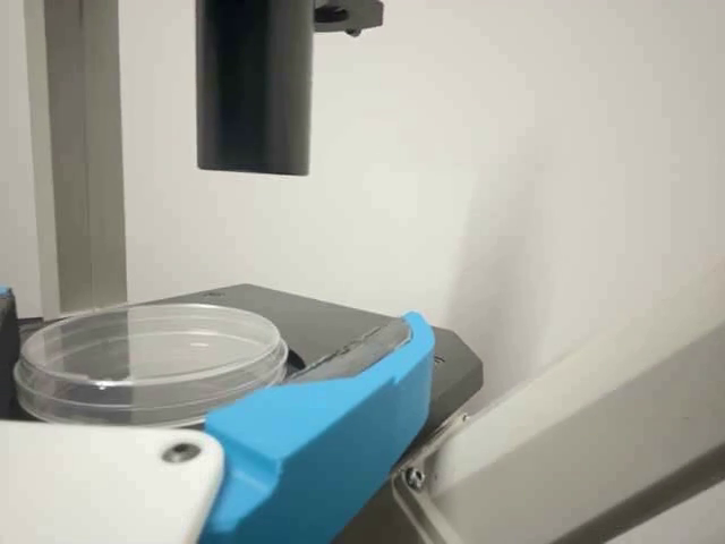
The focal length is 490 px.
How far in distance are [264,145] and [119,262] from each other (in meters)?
0.14

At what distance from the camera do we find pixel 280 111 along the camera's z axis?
18.8cm

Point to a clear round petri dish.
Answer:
[147,356]

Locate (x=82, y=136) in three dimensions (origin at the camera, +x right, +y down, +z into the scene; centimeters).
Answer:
(-14.3, -7.1, 25.9)

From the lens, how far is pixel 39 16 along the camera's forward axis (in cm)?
23.7

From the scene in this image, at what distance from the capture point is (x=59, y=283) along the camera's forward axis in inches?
10.24

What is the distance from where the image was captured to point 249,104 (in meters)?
0.18

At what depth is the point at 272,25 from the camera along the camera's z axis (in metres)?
0.18

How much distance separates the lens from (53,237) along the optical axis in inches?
10.09

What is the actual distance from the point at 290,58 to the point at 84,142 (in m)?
0.14

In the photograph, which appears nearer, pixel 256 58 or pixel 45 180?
pixel 256 58

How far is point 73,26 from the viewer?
24.8 cm

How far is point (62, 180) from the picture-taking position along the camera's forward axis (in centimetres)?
25.4

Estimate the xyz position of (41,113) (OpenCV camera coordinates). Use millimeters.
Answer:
(-157, -79, 247)

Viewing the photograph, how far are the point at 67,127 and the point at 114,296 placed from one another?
9.2cm
